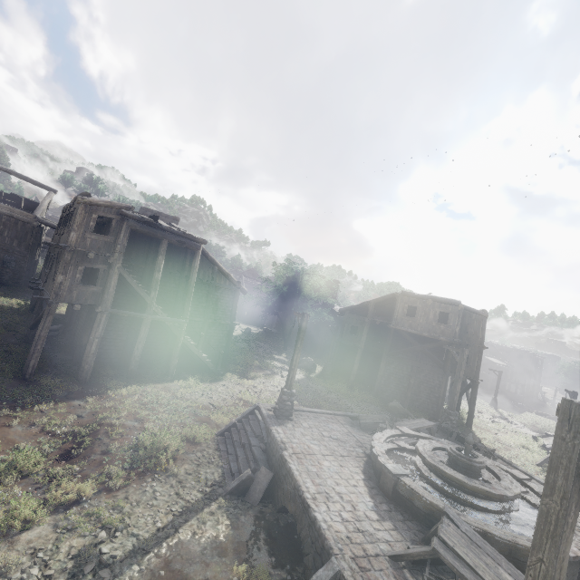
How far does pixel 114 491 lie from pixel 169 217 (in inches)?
1163

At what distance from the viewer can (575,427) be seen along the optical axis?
3803 millimetres

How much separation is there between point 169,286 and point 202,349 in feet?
18.4

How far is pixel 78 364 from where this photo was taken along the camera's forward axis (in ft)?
56.3

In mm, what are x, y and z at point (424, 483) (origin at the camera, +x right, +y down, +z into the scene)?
(4322, 6213, 9312)

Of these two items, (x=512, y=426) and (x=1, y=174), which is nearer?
(x=512, y=426)

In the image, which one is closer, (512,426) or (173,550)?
(173,550)

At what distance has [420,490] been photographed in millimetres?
8414

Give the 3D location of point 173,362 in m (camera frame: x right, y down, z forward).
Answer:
(-7.59, 4.70, 18.91)

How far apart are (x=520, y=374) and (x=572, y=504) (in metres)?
73.3

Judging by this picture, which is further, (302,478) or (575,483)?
(302,478)

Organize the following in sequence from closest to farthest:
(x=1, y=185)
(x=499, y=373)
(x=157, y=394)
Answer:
1. (x=157, y=394)
2. (x=499, y=373)
3. (x=1, y=185)

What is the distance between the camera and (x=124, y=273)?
1653 centimetres

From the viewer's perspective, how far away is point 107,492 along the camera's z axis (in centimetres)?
855

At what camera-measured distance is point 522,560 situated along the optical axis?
7.00 meters

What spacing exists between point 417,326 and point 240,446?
17254mm

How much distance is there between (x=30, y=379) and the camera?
14070 mm

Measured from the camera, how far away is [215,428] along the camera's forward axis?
1362cm

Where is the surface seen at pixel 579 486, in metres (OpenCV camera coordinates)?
(3.75, 2.54, 3.76)

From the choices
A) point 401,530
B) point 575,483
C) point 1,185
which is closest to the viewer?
point 575,483

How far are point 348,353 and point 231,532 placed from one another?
24956mm

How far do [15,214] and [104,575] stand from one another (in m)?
27.3

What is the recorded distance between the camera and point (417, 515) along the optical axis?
324 inches
